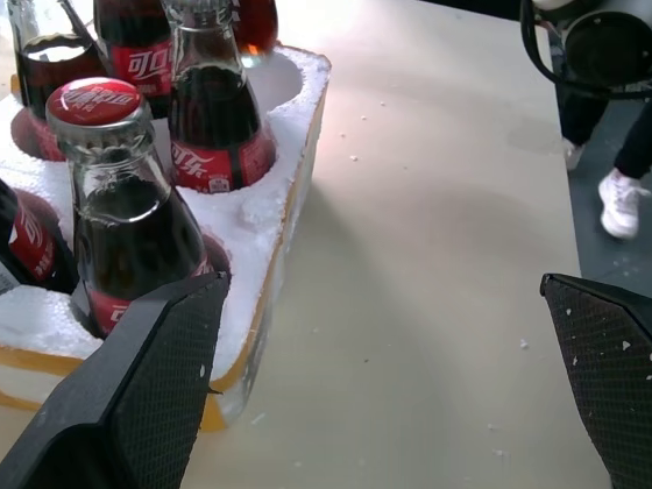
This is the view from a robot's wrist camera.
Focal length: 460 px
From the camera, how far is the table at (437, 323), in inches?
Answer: That's 12 inches.
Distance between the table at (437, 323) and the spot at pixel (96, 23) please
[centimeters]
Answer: It comes to 28 centimeters.
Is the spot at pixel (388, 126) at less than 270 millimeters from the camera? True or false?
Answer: false
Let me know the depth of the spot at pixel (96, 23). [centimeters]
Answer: Depth: 27 centimeters.
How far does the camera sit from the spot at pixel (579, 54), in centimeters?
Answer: The depth is 31 centimeters.
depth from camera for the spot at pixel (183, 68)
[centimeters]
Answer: I'd estimate 21 centimeters.
